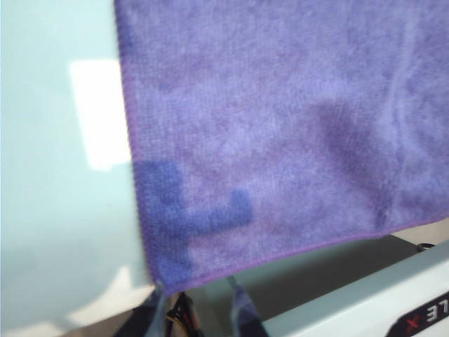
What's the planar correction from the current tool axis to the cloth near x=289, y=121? Right by 39 mm, up by 21 mm.
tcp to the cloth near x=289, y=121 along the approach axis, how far 93 mm.
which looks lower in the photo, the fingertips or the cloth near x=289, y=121 The fingertips.
